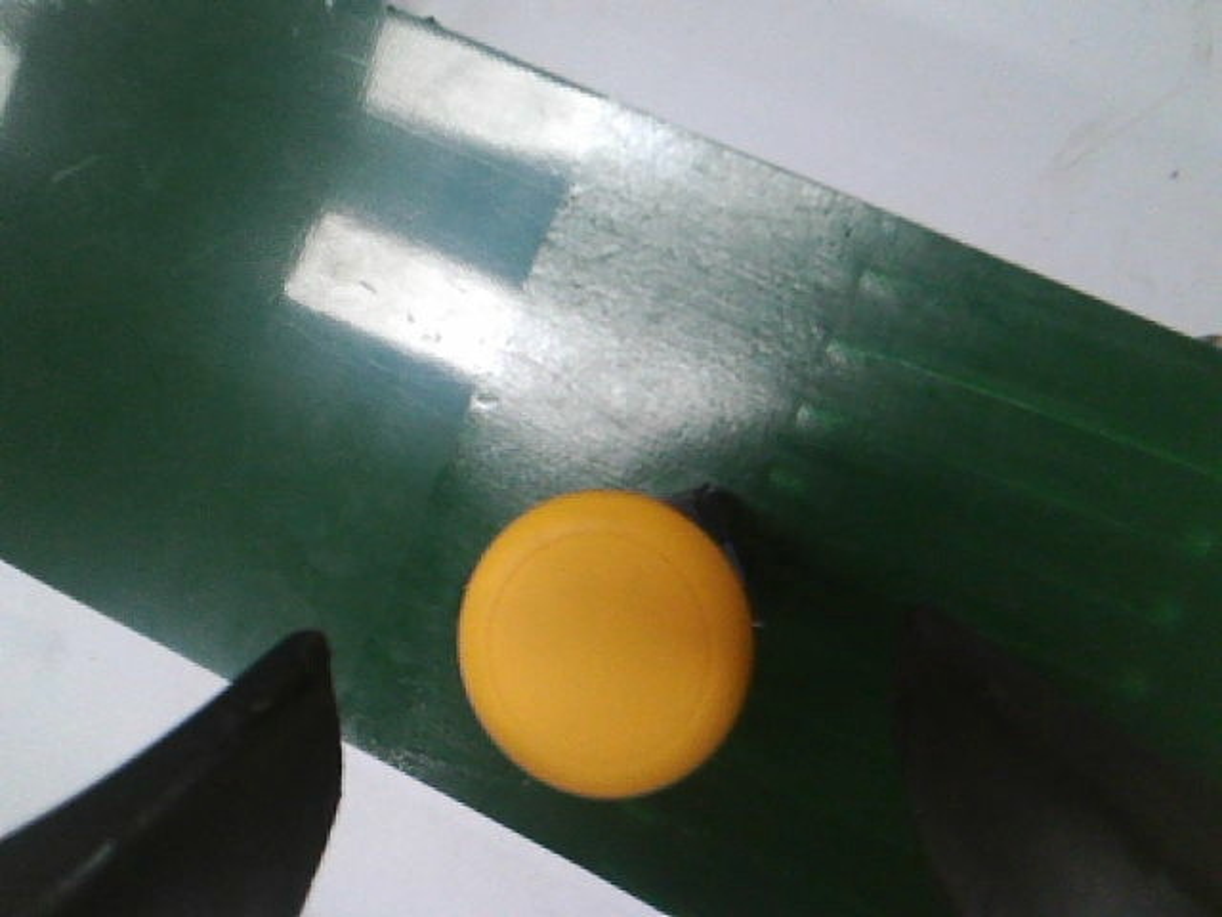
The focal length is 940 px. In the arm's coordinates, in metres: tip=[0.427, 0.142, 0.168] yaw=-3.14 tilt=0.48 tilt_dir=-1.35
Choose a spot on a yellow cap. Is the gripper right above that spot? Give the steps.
Yellow cap: pixel (606, 640)
Going straight down, the gripper lands at: (629, 694)
Gap right in the image ≈ -0.001 m
Gap up in the image ≈ 0.008 m
Image right, in the arm's axes = (cos(yaw), sin(yaw)) = (cos(-3.14), sin(-3.14)) = (-1.000, -0.002)
Image up, in the arm's axes = (-sin(yaw), cos(yaw)) = (0.002, -1.000)
Move = gap right × image right + gap up × image up = -0.001 × (-1.000, -0.002) + 0.008 × (0.002, -1.000) = (0.001, -0.008) m
New position = tip + move = (0.427, 0.142) + (0.001, -0.008) = (0.428, 0.134) m
Distance to move = √(0.001² + (-0.008)²) = 0.008 m
Lined up (within 0.02 m)? 0.008 < 0.02, so yes
